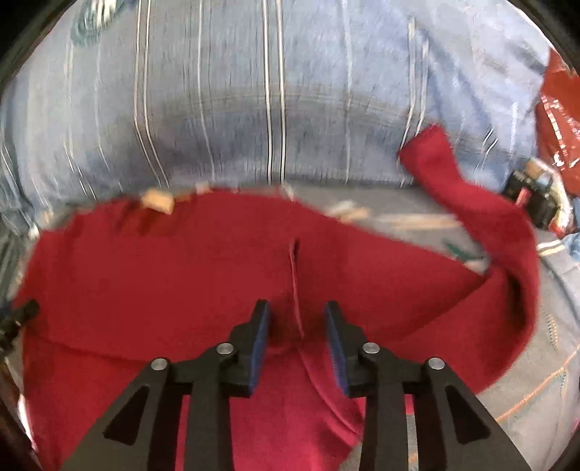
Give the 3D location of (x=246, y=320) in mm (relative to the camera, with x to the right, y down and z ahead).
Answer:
(-28, 43, 125)

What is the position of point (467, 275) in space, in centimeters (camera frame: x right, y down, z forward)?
(13.2, 2.1, 13.1)

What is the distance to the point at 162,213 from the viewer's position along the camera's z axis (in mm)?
201

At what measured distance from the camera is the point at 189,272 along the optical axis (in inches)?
5.92

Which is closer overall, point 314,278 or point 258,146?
point 314,278

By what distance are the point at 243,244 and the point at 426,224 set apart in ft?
0.543

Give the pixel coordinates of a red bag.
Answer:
(558,120)

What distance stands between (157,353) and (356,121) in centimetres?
26.1

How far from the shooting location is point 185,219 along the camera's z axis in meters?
0.189

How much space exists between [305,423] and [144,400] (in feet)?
0.245

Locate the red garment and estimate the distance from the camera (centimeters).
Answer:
(163,283), 14.5 centimeters

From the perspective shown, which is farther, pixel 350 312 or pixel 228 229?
pixel 228 229

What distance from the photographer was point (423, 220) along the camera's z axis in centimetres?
19.0

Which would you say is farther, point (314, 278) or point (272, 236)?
point (272, 236)

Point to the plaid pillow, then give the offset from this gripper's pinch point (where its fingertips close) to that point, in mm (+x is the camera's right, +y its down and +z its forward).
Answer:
(272, 109), offset (-23, -174, 60)

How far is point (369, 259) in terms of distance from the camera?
0.486 feet

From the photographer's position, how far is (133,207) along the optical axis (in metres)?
0.214

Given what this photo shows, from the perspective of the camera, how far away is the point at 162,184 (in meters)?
0.245

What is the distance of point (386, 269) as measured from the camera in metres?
0.141

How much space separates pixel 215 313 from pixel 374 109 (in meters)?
0.232
